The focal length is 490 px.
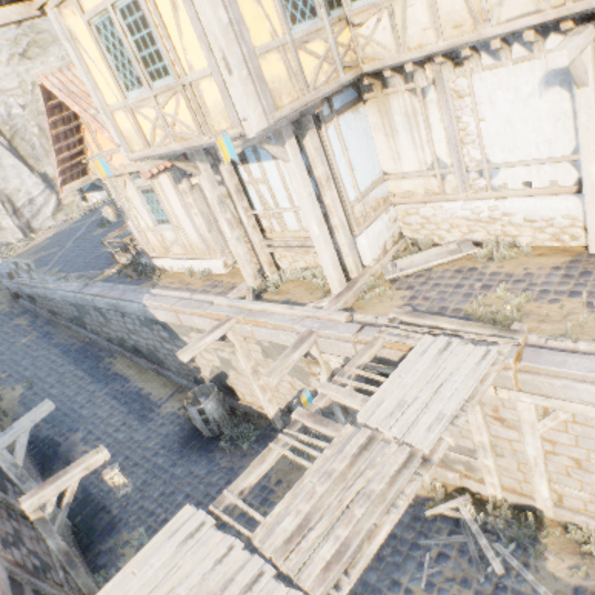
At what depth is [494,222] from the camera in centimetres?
982

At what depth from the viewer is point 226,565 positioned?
572 cm

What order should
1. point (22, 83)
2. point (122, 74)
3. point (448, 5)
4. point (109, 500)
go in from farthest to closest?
point (22, 83)
point (109, 500)
point (122, 74)
point (448, 5)

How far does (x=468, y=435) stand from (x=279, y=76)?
6.85 meters

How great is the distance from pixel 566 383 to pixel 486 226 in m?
4.33

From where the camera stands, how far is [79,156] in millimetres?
14595

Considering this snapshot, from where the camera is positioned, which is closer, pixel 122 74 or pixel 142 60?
pixel 142 60

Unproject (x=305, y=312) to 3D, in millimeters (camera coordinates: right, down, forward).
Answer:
(168, 307, 10054)

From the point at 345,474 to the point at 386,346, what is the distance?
2874 mm

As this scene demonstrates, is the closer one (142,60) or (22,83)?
(142,60)

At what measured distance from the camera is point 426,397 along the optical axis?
6.83 m

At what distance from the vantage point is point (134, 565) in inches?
245

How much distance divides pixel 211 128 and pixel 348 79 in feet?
9.10

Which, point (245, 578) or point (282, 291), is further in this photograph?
point (282, 291)

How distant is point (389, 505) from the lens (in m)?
5.69

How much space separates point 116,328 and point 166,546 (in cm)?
1161

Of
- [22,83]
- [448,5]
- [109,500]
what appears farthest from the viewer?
[22,83]

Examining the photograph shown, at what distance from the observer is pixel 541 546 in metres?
7.96

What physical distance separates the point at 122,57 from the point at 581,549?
11.1 meters

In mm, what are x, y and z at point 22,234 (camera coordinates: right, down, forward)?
(-23375, -5399, 42280)

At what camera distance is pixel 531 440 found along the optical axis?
7558 mm

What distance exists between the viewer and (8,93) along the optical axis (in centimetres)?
4265

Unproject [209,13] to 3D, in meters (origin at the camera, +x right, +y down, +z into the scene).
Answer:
(-1.21, -3.95, 6.77)
